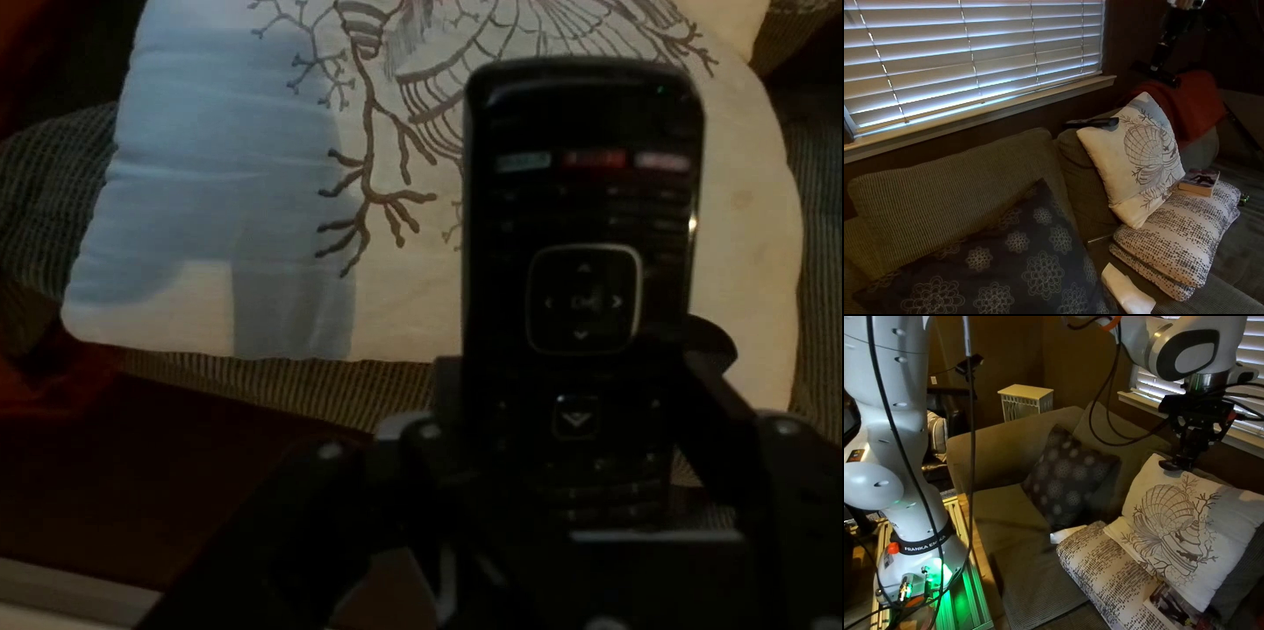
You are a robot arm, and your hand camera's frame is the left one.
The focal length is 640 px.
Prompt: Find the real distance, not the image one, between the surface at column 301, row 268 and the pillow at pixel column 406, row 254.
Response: 5.2 centimeters.

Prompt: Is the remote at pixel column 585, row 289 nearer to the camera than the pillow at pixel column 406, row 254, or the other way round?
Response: The remote.

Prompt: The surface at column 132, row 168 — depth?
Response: 31.3 centimeters.

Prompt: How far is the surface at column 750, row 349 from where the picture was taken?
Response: 35.9 centimeters.

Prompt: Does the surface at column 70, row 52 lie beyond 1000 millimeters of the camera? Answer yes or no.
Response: No.

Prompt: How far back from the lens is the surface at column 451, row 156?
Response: 32.3 centimeters.

